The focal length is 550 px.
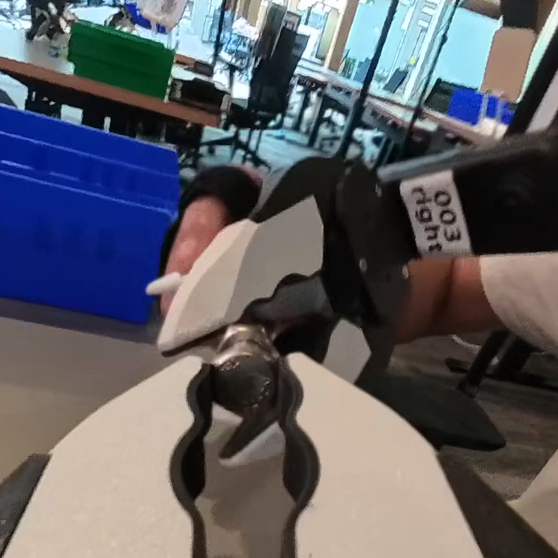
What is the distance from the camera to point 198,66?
227.6 cm

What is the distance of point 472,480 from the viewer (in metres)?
0.085

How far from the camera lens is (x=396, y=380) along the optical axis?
0.600 m

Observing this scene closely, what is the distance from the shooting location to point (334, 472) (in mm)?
86

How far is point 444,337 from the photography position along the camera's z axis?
2.730m

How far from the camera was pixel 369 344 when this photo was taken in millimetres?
246

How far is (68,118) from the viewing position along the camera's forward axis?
3058mm

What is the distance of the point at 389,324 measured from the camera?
0.848 feet
